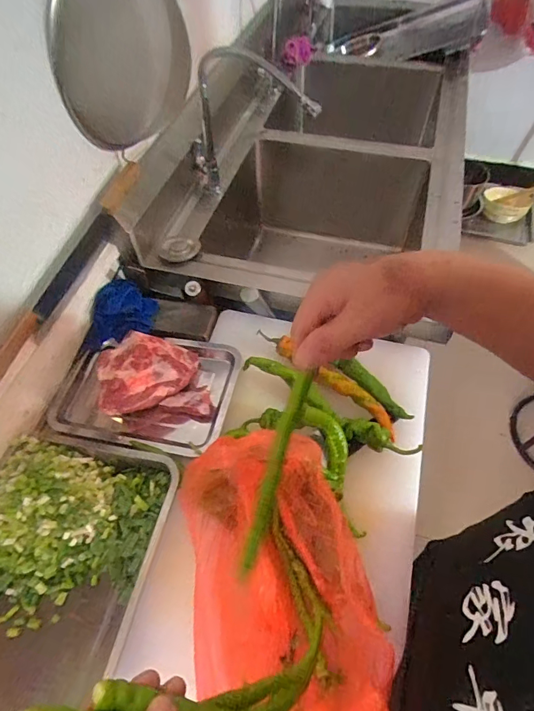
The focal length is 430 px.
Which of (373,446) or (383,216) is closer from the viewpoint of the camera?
(373,446)

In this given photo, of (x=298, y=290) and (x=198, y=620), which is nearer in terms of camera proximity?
(x=198, y=620)

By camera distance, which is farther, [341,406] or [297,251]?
[297,251]

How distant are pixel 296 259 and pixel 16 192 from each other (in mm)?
916

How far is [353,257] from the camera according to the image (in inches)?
50.15

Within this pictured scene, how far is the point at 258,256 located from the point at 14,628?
1.117 m

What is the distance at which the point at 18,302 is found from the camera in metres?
0.632

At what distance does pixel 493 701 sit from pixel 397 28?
1867mm

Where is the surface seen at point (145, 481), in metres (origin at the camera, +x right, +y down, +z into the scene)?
(-0.181, 0.187, 0.632)

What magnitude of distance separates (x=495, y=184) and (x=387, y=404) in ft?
6.239

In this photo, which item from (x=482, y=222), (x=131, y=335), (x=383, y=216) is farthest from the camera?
(x=482, y=222)

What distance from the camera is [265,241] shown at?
4.450ft

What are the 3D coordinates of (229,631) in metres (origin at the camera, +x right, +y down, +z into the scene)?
(-0.046, 0.337, 0.519)

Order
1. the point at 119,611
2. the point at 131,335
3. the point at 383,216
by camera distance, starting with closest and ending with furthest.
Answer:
the point at 119,611, the point at 131,335, the point at 383,216

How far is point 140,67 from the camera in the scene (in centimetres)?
85.7

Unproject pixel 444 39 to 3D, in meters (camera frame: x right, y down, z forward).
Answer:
(0.512, -0.909, 1.225)

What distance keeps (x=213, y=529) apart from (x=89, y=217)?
55.2cm

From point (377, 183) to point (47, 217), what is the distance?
0.890 m

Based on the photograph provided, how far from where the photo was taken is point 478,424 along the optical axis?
4.746 feet

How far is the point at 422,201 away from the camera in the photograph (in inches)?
49.10

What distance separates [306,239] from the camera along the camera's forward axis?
1.331m

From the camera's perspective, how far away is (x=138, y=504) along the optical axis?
0.613m

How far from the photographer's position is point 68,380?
0.776 m
